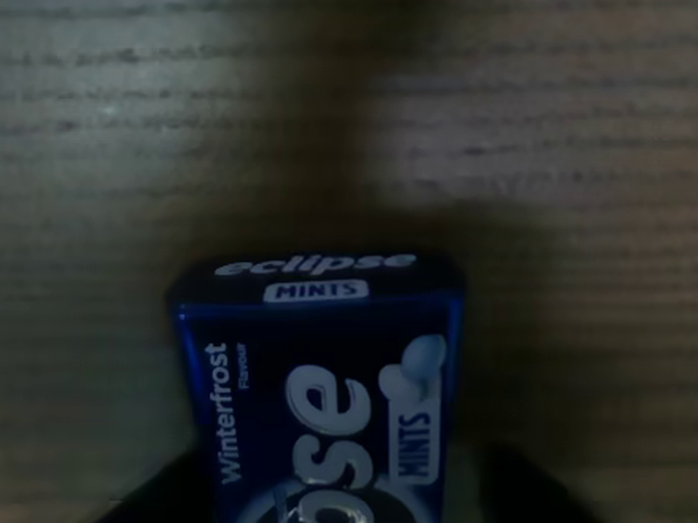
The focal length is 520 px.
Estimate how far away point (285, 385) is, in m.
0.067
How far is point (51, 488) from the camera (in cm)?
9.7
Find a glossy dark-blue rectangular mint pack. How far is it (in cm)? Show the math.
Pixel: (320, 333)
Endpoints: (194, 407), (449, 407)
Span in the image = 449 - 194 = 255 px
Real span ≈ 3.4 cm
Distance = focal length · real span / span in the image = 520 · 3.4 / 255 = 6.9 cm
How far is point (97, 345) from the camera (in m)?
0.087
